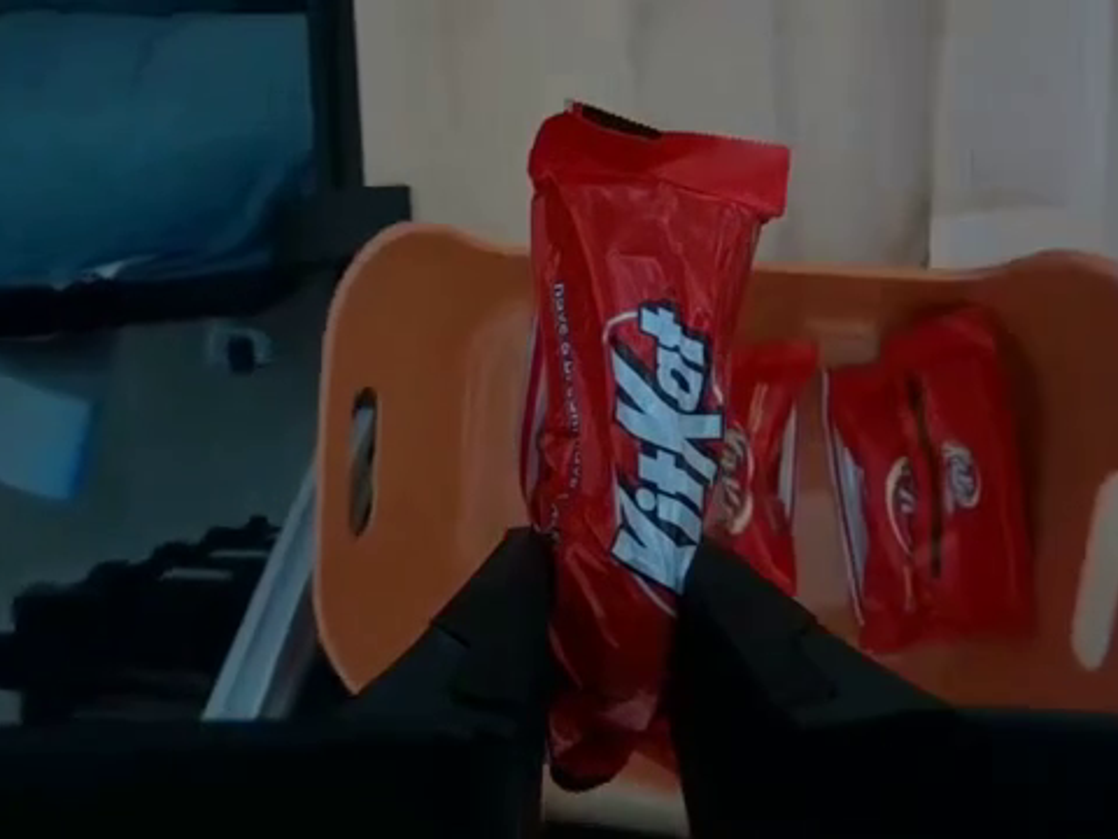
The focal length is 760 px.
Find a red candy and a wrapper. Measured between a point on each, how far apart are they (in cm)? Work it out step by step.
Red candy: at (646, 397), depth ≈ 9.0 cm
Wrapper: at (606, 679), depth ≈ 8.8 cm
Offset across the image ≈ 3.3 cm
Depth offset = 9.0 − 8.8 = 0.2 cm
Straight-line distance = √(offset across the image² + depth offset²) = √(3.3² + 0.2²) = 3.3 cm
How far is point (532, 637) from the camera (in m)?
0.072
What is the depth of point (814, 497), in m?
0.246
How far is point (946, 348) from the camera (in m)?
0.209
